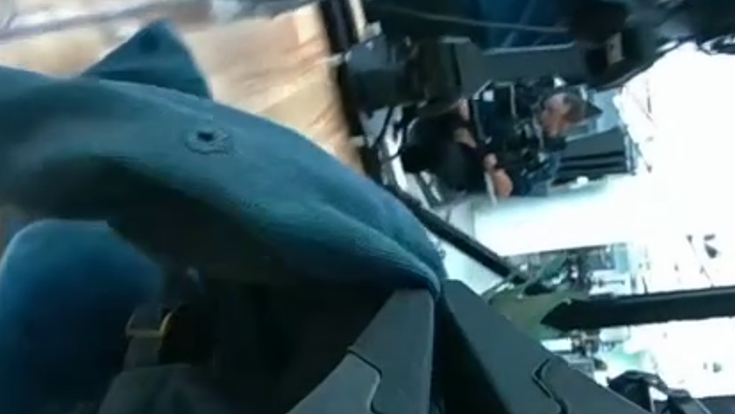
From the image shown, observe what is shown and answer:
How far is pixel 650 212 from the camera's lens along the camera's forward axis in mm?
4338

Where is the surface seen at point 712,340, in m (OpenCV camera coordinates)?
(2.286, 0.882, 3.693)

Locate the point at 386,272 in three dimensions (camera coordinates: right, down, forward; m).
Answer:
(0.004, 0.012, 0.107)

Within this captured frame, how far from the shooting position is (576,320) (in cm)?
76.7

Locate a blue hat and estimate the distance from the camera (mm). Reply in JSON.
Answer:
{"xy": [155, 180], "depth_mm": 113}

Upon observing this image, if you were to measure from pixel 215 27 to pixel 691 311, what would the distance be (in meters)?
0.674

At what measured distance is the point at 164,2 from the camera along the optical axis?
0.423 metres

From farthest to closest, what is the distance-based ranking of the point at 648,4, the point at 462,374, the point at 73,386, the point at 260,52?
the point at 260,52
the point at 648,4
the point at 73,386
the point at 462,374

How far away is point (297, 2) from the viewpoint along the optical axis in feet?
1.602

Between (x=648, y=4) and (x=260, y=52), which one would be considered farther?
(x=260, y=52)

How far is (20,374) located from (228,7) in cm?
36.8

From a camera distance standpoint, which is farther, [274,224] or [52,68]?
[52,68]

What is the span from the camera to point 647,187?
4.376 metres

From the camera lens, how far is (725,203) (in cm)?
399.5

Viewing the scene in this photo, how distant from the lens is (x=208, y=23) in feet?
1.564

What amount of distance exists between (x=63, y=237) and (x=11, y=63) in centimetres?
10.1

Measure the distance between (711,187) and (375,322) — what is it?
15.439 ft

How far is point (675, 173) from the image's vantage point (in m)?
4.260
